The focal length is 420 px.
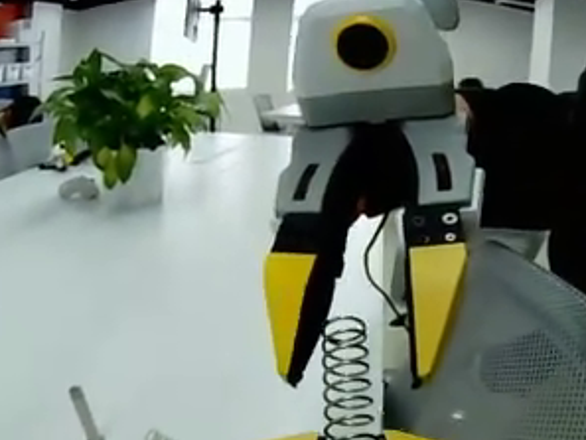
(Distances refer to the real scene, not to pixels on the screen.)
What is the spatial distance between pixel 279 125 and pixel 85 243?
9.820 ft

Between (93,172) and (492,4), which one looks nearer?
(93,172)

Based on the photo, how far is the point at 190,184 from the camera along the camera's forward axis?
3.523 feet

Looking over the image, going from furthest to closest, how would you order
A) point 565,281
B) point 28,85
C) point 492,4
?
point 28,85 > point 492,4 > point 565,281

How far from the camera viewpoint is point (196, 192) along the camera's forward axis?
3.277 ft

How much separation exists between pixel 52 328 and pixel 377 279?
0.44 m

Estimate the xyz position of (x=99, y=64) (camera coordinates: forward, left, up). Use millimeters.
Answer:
(791, 426, 334)

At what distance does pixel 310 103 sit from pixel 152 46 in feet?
21.29

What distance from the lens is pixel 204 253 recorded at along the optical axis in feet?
2.15

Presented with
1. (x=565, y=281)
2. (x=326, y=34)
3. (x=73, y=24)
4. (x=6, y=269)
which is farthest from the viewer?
(x=73, y=24)

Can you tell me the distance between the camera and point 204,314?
0.48 meters

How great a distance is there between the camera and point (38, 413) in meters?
0.30

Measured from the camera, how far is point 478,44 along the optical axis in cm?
459.5

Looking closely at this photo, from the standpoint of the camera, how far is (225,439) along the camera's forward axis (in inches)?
11.78

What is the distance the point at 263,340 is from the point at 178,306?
4.98 inches

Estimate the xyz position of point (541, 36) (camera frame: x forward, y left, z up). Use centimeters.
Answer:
(356.2, -254.8, 202.1)

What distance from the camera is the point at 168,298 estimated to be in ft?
1.68

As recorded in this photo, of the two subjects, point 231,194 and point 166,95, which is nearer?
point 166,95

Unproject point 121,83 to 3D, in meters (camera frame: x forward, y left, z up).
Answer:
(0.745, 0.344, 0.266)

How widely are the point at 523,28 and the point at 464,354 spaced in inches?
222.43

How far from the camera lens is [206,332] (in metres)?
0.45

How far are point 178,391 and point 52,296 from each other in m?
0.27
